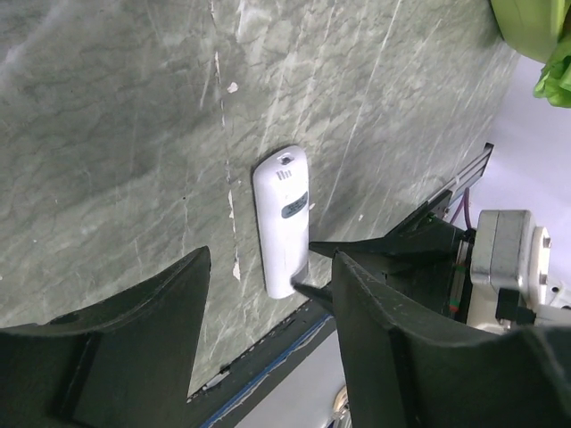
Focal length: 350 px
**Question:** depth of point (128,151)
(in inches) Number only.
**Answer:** 6.6

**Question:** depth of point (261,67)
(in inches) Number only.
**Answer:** 7.9

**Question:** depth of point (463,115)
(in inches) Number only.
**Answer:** 19.4

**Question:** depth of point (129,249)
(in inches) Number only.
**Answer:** 7.6

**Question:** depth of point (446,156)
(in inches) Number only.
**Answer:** 20.5

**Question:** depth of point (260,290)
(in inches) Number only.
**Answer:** 12.3

